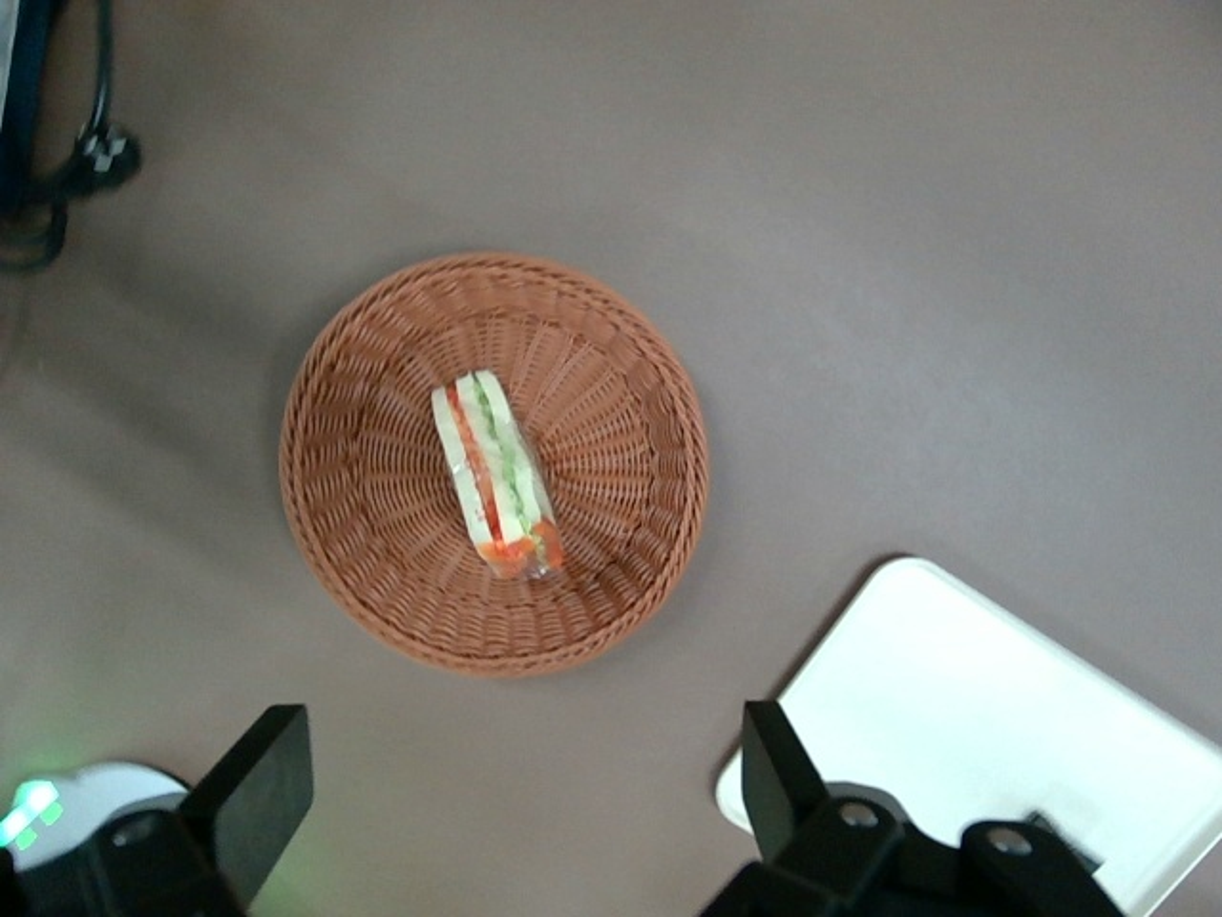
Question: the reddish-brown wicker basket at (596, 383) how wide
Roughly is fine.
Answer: 29 centimeters.

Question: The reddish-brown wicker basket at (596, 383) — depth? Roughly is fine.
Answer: 53 centimeters.

